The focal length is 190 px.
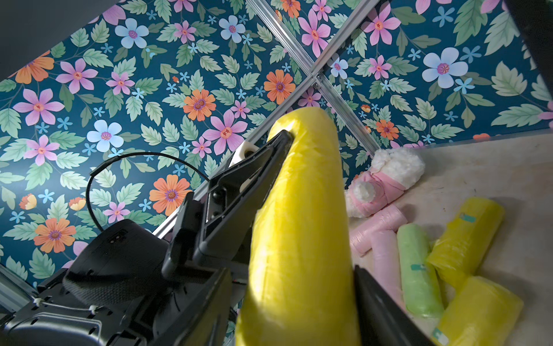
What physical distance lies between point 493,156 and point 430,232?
20.0 centimetres

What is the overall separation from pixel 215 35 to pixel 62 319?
737mm

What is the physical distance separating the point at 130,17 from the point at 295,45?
52.9cm

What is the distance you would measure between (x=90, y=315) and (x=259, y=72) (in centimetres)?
69.2

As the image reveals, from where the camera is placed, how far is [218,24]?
669 millimetres

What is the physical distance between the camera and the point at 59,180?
560 mm

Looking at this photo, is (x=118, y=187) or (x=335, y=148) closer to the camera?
(x=335, y=148)

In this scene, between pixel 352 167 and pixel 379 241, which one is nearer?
pixel 379 241

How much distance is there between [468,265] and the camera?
0.277m

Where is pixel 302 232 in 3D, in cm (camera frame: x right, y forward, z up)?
(0.7, 8.0, -2.5)

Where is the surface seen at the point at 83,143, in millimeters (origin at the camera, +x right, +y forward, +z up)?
(-601, 575, 70)

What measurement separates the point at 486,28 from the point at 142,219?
0.942 metres

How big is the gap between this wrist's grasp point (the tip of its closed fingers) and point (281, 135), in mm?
72

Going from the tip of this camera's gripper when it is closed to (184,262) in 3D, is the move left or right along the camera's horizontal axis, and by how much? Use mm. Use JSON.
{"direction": "left", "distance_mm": 60}

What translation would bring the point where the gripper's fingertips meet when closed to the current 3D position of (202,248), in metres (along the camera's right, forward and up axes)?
(-0.044, 0.007, 0.011)

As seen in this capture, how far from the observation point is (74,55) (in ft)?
1.868

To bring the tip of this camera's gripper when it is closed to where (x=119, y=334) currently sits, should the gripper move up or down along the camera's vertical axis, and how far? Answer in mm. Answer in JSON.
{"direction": "down", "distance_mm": 94}

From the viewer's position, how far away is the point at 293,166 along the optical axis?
0.100 m

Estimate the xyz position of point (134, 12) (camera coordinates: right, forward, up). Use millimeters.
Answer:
(-478, 607, 458)

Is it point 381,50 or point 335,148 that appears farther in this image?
point 381,50

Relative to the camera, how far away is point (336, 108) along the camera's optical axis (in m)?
0.743

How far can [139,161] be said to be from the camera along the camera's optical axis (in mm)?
610

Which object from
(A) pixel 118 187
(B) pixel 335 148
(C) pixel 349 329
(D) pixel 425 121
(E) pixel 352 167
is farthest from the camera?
(E) pixel 352 167

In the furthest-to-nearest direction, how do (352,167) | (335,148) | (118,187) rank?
(352,167)
(118,187)
(335,148)

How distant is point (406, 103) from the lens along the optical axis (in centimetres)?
55.9

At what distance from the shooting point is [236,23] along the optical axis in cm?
68.3

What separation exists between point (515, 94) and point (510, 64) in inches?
2.43
